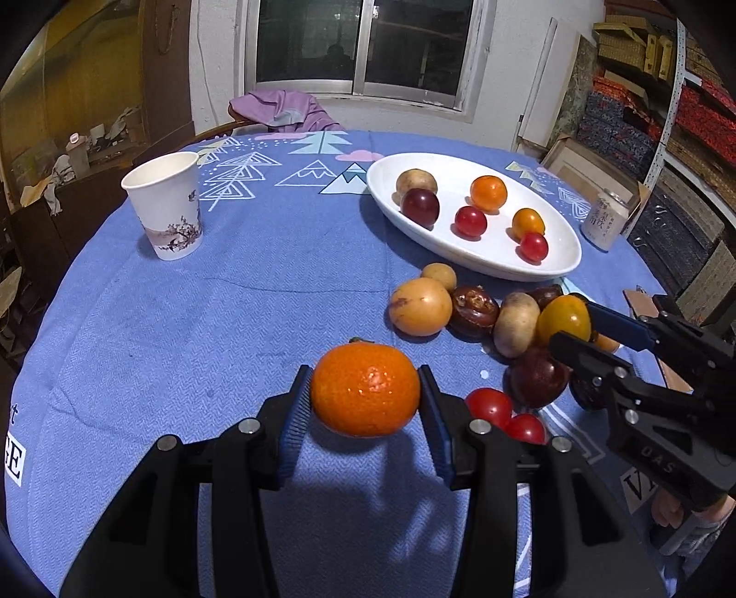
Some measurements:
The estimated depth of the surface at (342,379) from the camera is 9.7 cm.
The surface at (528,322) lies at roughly 16.1 cm from the camera.
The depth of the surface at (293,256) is 23.0 cm.
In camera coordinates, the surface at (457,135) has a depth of 121.3 cm.
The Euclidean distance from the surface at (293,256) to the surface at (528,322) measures 18.7 cm.
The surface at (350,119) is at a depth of 113.6 cm.
